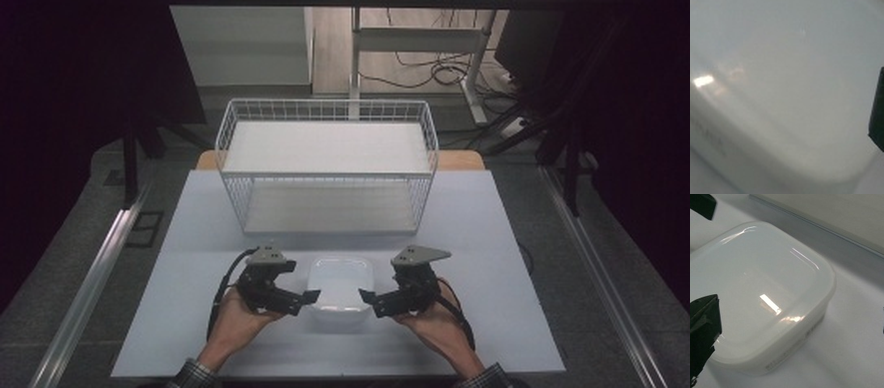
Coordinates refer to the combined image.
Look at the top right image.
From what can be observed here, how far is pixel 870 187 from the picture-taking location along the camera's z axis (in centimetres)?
19.9

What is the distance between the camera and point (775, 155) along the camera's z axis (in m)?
0.145

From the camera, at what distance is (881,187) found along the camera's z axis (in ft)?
0.662

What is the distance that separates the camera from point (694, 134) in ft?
0.549

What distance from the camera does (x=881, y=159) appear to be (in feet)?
0.699

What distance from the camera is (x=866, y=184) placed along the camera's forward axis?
198 mm

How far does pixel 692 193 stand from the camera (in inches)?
6.01
